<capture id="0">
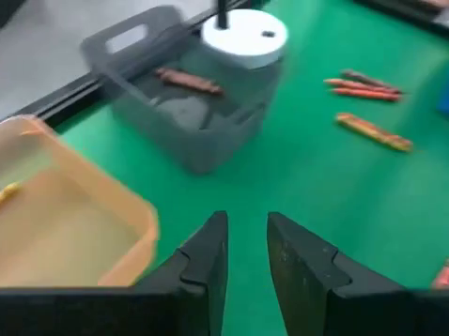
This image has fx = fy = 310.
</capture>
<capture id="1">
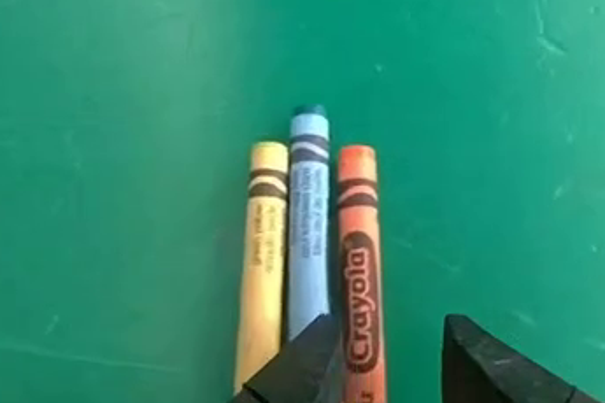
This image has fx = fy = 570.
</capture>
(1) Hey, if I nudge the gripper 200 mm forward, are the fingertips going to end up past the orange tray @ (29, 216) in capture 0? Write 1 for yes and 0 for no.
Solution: 1
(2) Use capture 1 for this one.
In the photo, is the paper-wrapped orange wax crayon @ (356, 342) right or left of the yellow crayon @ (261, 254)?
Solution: Right.
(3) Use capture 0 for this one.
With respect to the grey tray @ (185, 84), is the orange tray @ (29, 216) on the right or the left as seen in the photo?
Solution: Left.
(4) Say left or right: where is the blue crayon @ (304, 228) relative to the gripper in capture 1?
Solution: Left.
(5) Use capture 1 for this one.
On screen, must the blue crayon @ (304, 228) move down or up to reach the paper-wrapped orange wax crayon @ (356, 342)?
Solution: Down.
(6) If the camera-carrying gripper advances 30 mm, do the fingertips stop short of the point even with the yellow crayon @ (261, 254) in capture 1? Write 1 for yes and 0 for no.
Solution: 0
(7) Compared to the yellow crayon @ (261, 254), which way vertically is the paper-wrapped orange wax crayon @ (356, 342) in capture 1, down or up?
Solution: Down.
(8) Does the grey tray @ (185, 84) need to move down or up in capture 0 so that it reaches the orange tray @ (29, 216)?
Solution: Down.
